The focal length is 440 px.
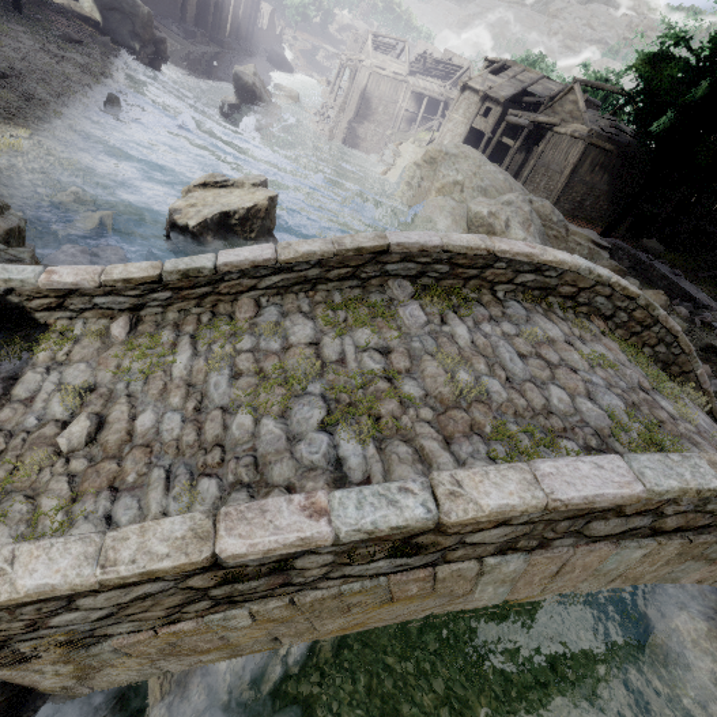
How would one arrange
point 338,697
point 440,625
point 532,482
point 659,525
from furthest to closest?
point 440,625
point 338,697
point 659,525
point 532,482

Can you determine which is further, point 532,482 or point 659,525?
point 659,525

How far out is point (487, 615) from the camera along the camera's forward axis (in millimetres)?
7278

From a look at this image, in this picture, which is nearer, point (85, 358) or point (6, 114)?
point (85, 358)

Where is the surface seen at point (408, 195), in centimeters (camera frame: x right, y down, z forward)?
(358, -1177, 3200)

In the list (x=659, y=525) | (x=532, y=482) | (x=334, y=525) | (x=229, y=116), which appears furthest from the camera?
(x=229, y=116)

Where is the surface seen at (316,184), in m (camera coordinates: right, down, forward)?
(-2.63, -10.60, 26.84)

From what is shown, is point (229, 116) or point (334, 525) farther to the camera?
point (229, 116)

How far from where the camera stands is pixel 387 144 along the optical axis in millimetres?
46584

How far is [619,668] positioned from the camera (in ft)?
23.9

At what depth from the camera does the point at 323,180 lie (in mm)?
26830

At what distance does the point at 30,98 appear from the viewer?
1527 centimetres

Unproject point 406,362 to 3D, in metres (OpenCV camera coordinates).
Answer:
(0.52, 0.05, 4.88)

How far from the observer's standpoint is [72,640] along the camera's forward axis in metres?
3.17

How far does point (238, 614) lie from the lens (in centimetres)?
326

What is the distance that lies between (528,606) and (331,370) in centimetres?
606

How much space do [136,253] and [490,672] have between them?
486 inches

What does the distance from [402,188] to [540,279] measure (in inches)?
1146

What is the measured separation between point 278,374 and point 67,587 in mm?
2615

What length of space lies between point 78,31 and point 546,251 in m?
36.0

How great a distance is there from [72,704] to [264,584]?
2.95m

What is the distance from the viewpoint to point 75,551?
2681 millimetres

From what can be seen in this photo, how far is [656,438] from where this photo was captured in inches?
181
